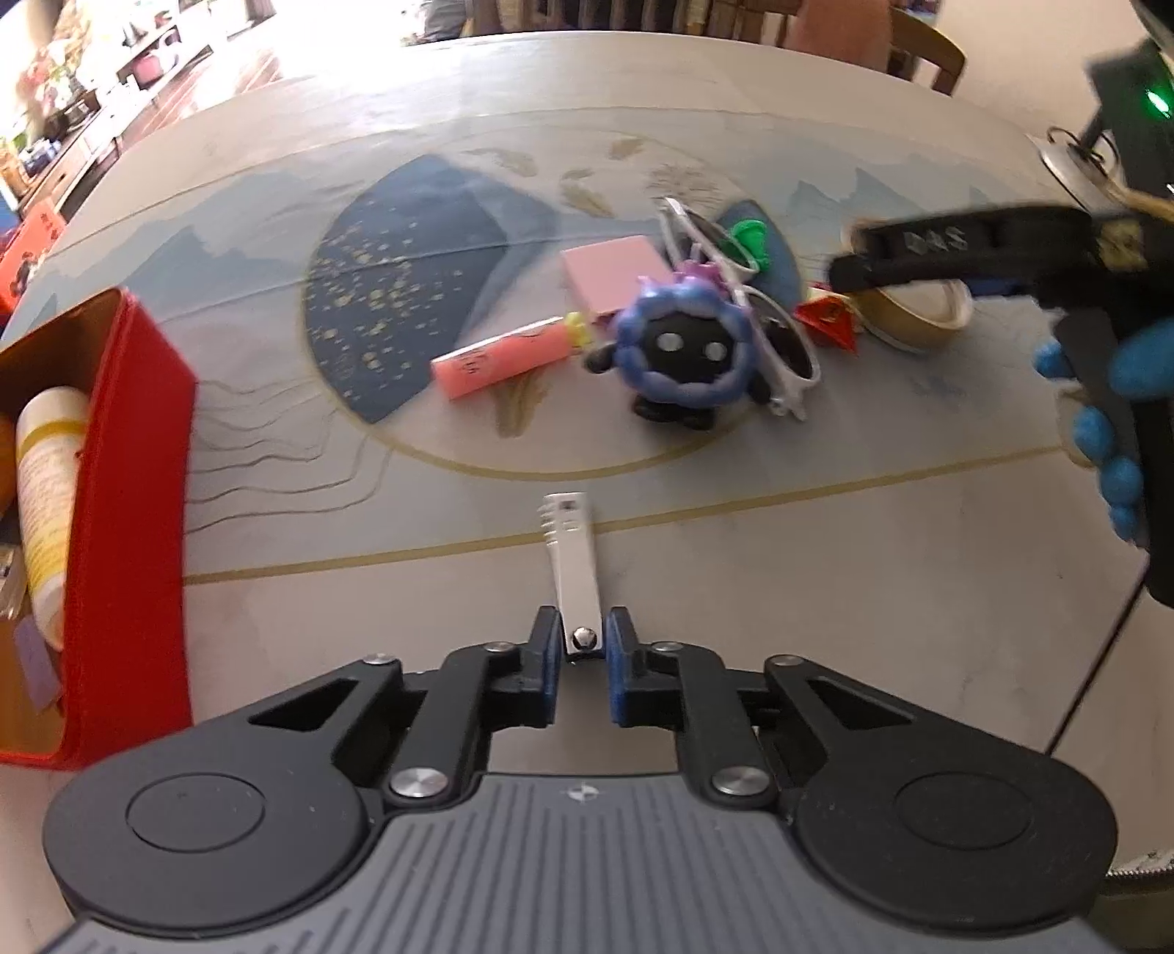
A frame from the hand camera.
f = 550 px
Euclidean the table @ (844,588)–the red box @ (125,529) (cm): 25.3
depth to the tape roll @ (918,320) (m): 0.209
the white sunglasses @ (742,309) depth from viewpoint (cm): 17.4
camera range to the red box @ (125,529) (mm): 139
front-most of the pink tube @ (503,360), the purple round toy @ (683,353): purple round toy
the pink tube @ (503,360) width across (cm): 1.7
